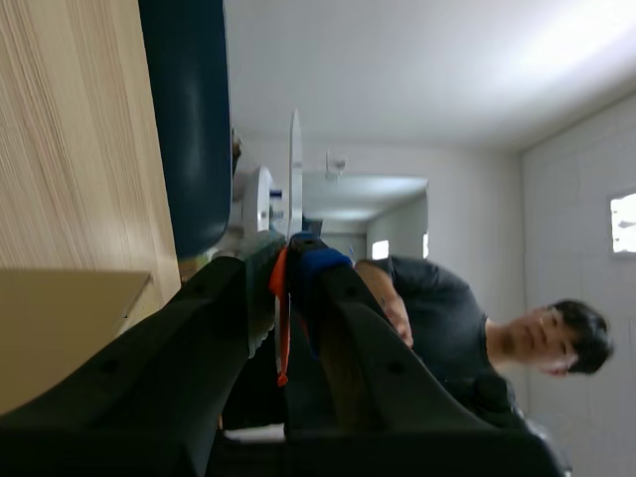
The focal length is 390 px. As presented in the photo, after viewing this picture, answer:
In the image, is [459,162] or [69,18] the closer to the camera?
[69,18]

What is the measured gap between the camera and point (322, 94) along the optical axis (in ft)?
6.602

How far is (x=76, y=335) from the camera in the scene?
153mm

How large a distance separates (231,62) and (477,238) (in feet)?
6.284

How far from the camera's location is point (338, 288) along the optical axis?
0.094m

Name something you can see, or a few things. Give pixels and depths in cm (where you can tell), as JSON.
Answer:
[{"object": "paddle", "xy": [295, 170]}, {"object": "person", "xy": [447, 319], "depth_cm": 108.3}]

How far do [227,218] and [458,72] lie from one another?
1.534 m

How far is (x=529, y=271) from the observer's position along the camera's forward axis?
261.1 cm

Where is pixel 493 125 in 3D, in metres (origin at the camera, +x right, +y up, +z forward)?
(1.009, 0.657, 2.303)

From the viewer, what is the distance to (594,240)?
81.03 inches

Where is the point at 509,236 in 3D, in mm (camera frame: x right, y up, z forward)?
(1277, 0, 2670)

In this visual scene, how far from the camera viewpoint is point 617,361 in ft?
6.271

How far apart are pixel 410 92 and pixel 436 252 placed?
1138 mm

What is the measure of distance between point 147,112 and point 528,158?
2.729m

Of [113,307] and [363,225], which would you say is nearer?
[113,307]

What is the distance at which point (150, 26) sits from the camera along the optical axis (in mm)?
445

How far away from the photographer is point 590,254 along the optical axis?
6.850ft

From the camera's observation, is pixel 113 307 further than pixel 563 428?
No
